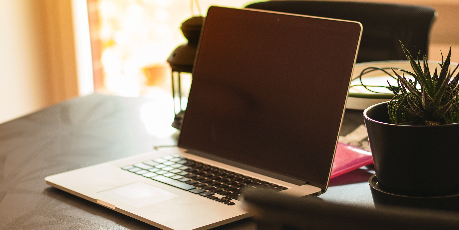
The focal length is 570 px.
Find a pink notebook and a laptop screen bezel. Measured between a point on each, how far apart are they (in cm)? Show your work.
Pink notebook: at (349, 159), depth ≈ 86.5 cm
Laptop screen bezel: at (254, 167), depth ≈ 85.0 cm
Gap in the image plane ≈ 14.5 cm
Depth gap = 86.5 − 85.0 = 1.5 cm
Distance = √(gap in the image plane² + depth gap²) = √(14.5² + 1.5²) = 14.6 cm
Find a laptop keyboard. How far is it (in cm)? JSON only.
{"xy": [199, 177], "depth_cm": 81.8}
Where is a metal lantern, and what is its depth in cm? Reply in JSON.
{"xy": [184, 66], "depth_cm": 102.8}
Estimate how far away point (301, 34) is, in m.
0.84
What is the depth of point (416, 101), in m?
0.67
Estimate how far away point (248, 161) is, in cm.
85.8
